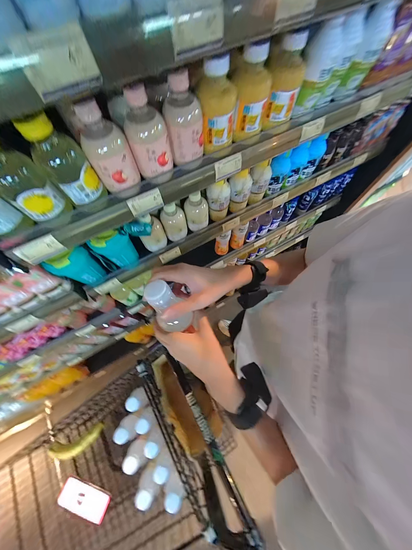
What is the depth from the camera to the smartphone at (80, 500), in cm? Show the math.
Edges: (61, 488), (106, 511)
Physical span across the line of sight ≈ 17.1 cm
Span in pixels = √((106 - 61)² + (511 - 488)²) = 51 px
Focal length ≈ 190 px
Distance from the camera = focal length × physical span / span in pixels = 190 × 17.1 / 51 = 63.7 cm
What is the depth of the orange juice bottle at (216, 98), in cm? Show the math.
Edges: (211, 58), (223, 148)
Physical span across the line of sight ≈ 16.6 cm
Span in pixels = √((223 - 211)² + (148 - 58)²) = 91 px
Distance from the camera = focal length × physical span / span in pixels = 190 × 16.6 / 91 = 34.7 cm
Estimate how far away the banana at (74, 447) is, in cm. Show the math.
Edges: (48, 450), (103, 429)
Physical span across the line of sight ≈ 21.0 cm
Span in pixels = √((103 - 48)² + (450 - 429)²) = 59 px
Distance from the camera = focal length × physical span / span in pixels = 190 × 21.0 / 59 = 67.6 cm
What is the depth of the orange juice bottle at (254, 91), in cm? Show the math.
Edges: (251, 44), (253, 135)
Physical span across the line of sight ≈ 17.3 cm
Span in pixels = √((253 - 251)² + (135 - 44)²) = 91 px
Distance from the camera = focal length × physical span / span in pixels = 190 × 17.3 / 91 = 36.1 cm
